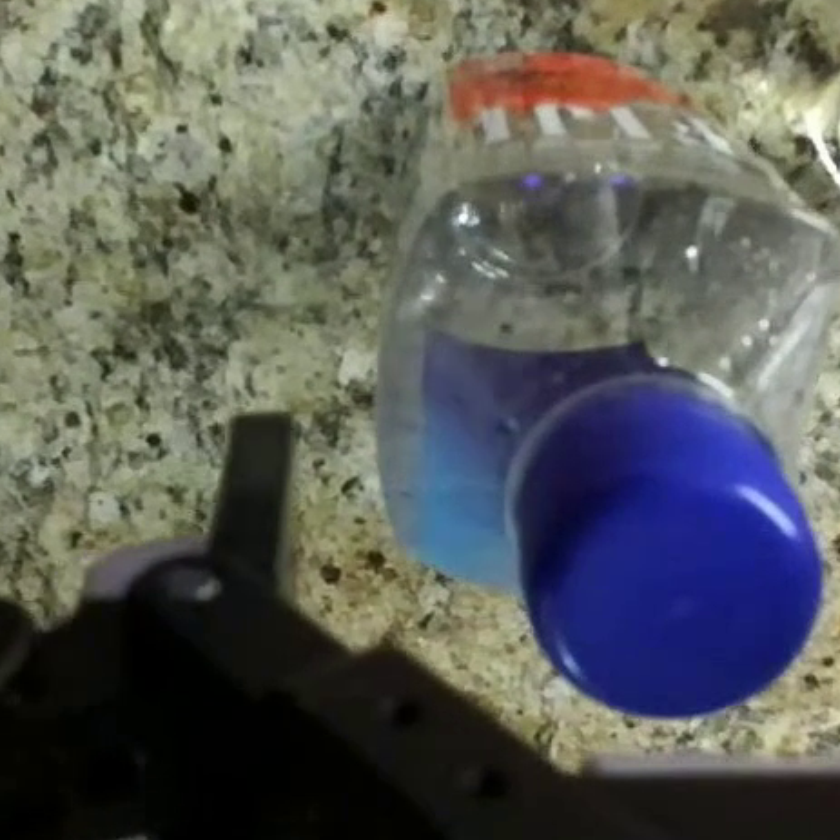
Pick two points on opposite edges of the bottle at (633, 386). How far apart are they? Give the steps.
Physical size ≈ 5.7 cm
Edges: (380, 366), (805, 401)
Apparent size = √((805 - 380)² + (401 - 366)²) = 426 px
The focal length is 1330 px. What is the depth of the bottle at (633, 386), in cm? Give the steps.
Depth = focal length × physical size / apparent size = 1330 × 5.7 / 426 = 17.8 cm
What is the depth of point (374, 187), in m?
0.303
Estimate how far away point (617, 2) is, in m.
0.288
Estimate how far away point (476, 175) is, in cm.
18.6
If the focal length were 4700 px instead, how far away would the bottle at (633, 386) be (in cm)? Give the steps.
Depth = focal length × physical size / apparent size = 4700 × 5.7 / 426 = 62.9 cm
